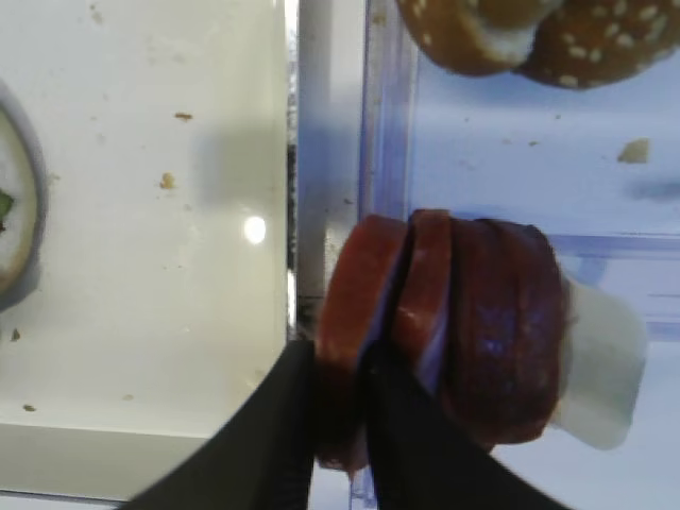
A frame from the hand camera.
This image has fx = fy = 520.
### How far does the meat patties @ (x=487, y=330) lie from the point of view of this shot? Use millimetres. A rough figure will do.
116 millimeters.

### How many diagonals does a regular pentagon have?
A regular pentagon has five diagonals.

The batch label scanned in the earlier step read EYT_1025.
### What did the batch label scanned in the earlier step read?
The batch label read EYT_1025.

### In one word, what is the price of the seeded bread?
Indeterminable

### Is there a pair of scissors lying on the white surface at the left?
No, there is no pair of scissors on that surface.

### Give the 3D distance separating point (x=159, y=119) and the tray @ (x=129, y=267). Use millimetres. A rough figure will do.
52 millimeters.

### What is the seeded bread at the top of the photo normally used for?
It is normally used to hold the fillings of a sandwich or burger.

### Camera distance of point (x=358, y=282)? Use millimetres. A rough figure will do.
111 millimeters.

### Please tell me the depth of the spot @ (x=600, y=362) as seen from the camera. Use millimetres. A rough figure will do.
128 millimeters.

